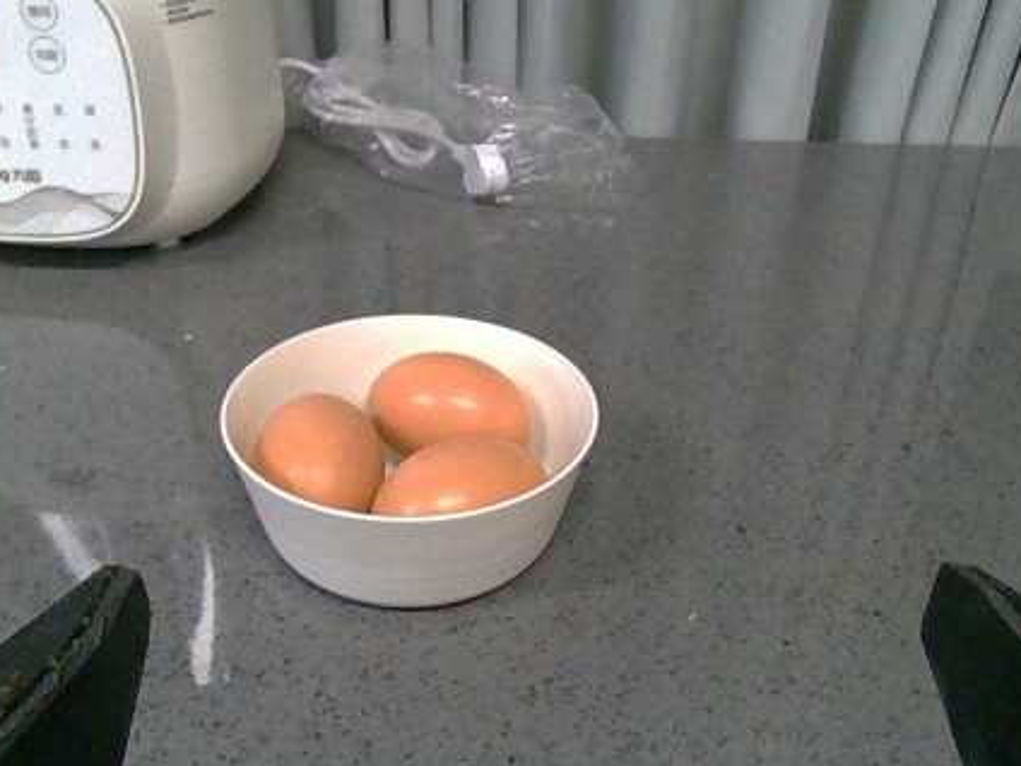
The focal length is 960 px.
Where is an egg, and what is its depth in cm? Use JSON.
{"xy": [319, 451], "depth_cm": 29.2}
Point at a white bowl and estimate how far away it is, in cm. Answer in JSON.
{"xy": [434, 560], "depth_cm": 26.9}
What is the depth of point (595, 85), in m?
0.730
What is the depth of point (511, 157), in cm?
58.5
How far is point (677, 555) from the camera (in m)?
0.315
